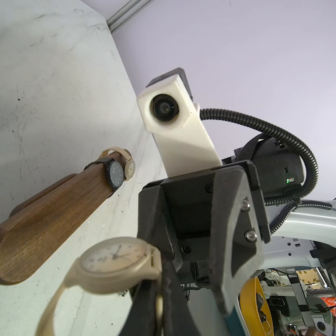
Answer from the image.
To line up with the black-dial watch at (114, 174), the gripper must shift left.
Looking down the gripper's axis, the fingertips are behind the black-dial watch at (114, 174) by 19.2 cm.
